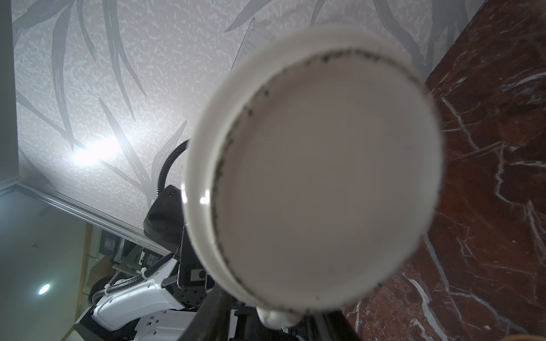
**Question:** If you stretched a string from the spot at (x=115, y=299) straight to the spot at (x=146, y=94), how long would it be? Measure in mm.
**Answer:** 454 mm.

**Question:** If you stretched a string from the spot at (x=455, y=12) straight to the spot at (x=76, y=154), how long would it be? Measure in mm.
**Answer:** 1061 mm.

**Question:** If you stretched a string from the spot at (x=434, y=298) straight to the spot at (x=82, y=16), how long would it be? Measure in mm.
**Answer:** 850 mm.

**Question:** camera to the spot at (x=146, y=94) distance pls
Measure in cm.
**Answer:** 52.5 cm.

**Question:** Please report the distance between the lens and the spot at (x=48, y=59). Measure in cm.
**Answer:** 50.5 cm.

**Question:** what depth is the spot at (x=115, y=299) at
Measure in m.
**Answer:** 0.306 m.

